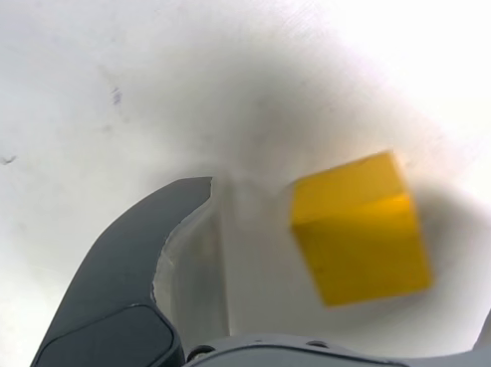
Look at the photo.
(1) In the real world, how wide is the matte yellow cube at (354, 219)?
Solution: My estimate is 40 mm.
